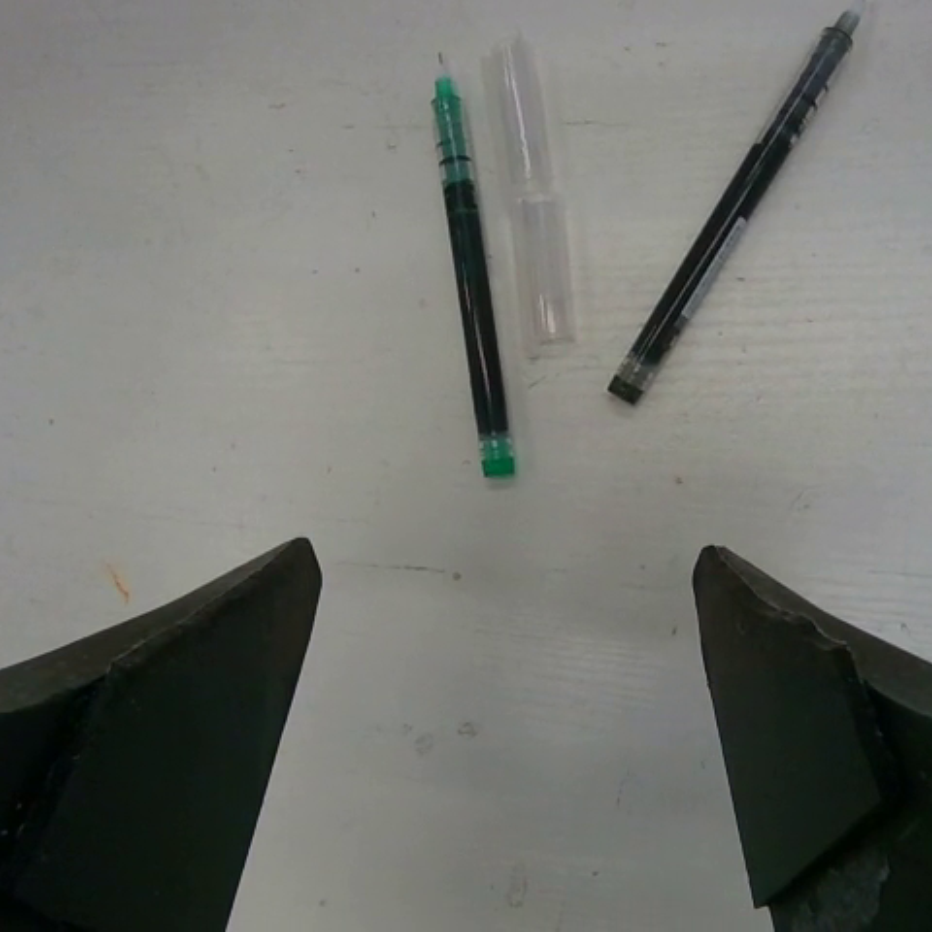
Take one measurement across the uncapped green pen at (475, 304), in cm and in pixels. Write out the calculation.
Real size ≈ 11.6 cm
Opposite edges: (443, 76), (500, 476)
Apparent size = √((500 − 443)² + (476 − 76)²) = 404 px
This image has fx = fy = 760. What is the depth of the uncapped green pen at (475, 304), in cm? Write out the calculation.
Distance from the camera = focal length × real size ÷ apparent size = 760 × 11.6 ÷ 404 = 21.8 cm
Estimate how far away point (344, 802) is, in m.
0.246
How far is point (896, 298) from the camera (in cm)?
20.2
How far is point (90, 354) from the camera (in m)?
0.255
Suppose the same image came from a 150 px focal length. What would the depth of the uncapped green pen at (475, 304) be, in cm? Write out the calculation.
Distance from the camera = focal length × real size ÷ apparent size = 150 × 11.6 ÷ 404 = 4.3 cm
